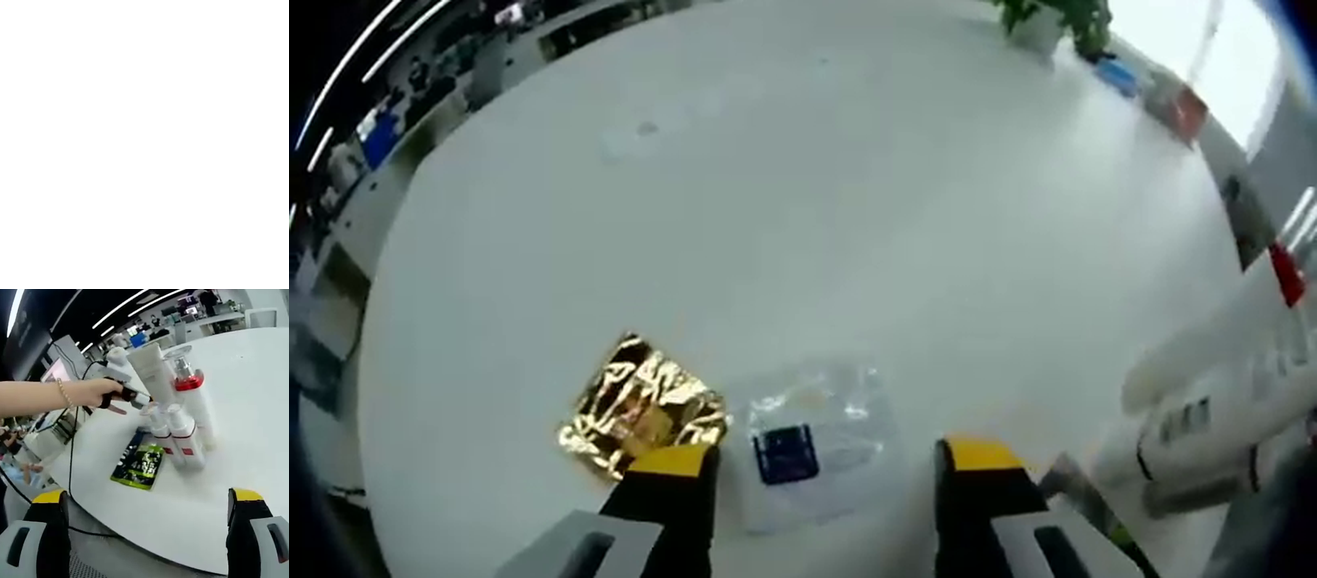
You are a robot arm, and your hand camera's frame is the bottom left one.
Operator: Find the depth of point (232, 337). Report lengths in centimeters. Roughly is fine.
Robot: 59 centimeters
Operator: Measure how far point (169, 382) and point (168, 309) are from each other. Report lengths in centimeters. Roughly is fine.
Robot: 558 centimeters
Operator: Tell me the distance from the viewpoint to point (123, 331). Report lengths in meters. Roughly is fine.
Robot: 4.27 meters
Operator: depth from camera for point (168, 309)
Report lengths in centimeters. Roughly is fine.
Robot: 366 centimeters
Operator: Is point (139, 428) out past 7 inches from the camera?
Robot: Yes
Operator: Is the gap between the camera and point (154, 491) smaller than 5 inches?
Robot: No
